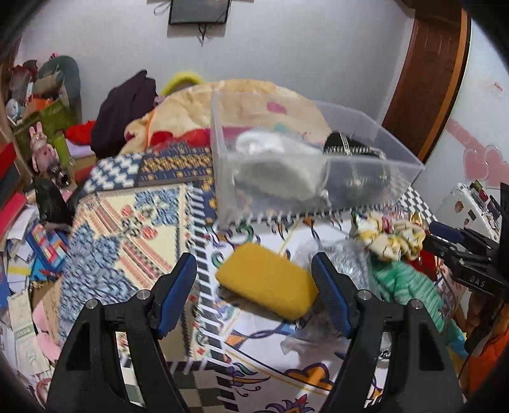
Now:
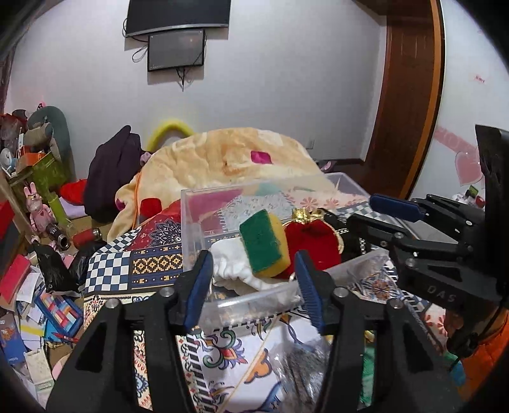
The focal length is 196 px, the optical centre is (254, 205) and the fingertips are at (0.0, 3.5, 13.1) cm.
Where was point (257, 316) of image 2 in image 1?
[279, 213]
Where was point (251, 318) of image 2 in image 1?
[272, 213]
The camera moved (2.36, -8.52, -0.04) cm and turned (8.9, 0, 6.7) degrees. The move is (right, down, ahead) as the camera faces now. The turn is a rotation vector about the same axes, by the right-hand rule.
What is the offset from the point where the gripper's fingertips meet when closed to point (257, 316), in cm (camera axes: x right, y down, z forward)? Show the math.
Match in image 1: (279, 213)
Lens distortion: too large to triangulate
Depth by eye: about 17.8 cm
Right of the camera: about 0.3 cm
Down from the camera: about 11.5 cm
From the fingertips = (right, down, depth) - fingertips = (0.3, 11.5, 17.8) - (0.0, 3.5, 13.1) = (0.3, 8.0, 4.7) cm
If I closed now, would that point be between the fingertips? no
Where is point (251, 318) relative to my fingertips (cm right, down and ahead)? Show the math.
Match in image 1: (272, 213)
Lens distortion: too large to triangulate
Depth by eye: about 17.6 cm
Right of the camera: about -0.4 cm
Down from the camera: about 11.5 cm
From the fingertips = (right, down, depth) - fingertips = (-0.4, 11.5, 17.6) - (0.0, 3.5, 13.1) = (-0.4, 8.0, 4.5) cm
If I closed now, would that point be between the fingertips? no
